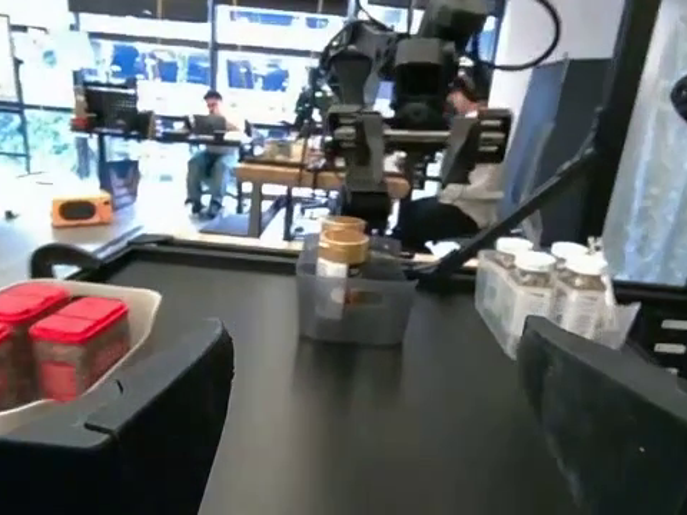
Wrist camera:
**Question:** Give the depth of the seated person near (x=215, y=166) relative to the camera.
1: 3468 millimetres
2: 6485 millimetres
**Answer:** 1

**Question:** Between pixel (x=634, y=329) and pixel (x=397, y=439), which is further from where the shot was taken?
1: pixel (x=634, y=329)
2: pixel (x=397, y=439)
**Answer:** 1

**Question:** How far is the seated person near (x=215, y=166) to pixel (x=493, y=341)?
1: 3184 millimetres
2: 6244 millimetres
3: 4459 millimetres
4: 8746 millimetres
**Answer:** 1

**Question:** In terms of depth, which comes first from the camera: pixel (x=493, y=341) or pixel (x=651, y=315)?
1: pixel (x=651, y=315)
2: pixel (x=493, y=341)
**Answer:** 2

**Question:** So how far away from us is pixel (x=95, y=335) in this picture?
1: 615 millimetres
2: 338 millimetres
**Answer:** 2

